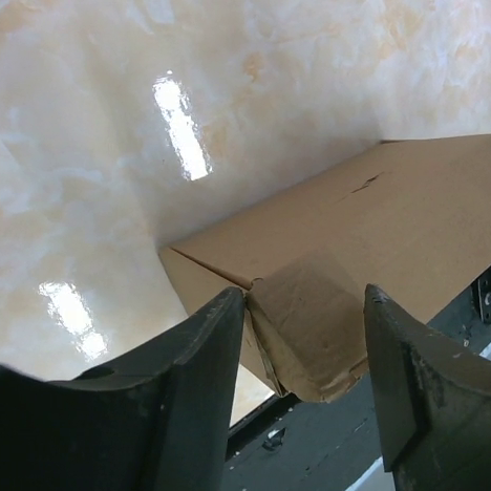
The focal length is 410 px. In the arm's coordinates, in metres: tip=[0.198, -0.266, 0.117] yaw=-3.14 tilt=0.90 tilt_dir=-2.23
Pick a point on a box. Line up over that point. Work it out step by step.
Box: pixel (410, 217)
Where the gripper would land: (302, 296)
Gap right in the image ≈ 0.063 m
Gap up in the image ≈ 0.023 m
Image right, in the arm's axes = (cos(yaw), sin(yaw)) = (cos(-3.14), sin(-3.14)) = (-1.000, -0.002)
Image up, in the arm's axes = (-sin(yaw), cos(yaw)) = (0.002, -1.000)
Move = gap right × image right + gap up × image up = 0.063 × (-1.000, -0.002) + 0.023 × (0.002, -1.000) = (-0.063, -0.023) m
Target = tip + move = (0.198, -0.266) + (-0.063, -0.023) = (0.135, -0.289) m
Distance to move = √((-0.063)² + (-0.023)²) = 0.067 m
Lined up before the move (within 0.02 m)? 0.067 ≥ 0.02, so no
